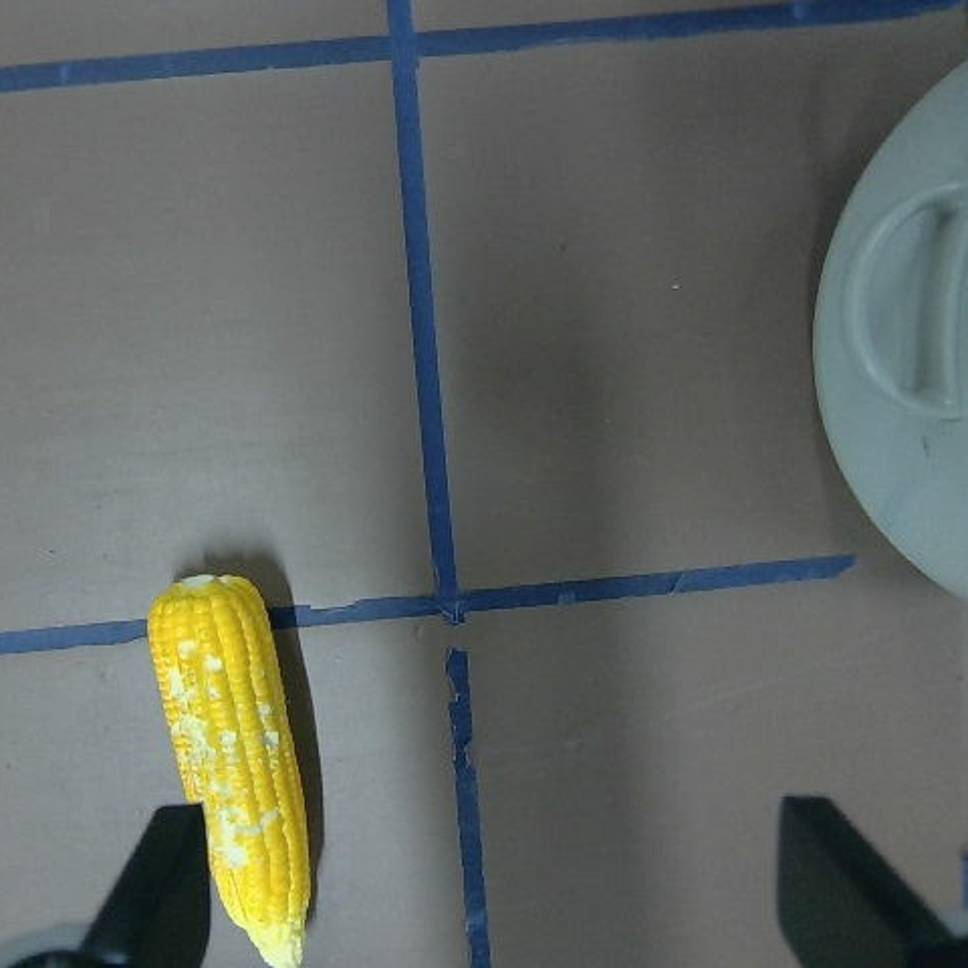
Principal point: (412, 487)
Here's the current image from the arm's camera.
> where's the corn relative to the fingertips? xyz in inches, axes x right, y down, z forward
(-3.4, 2.0, 8.6)
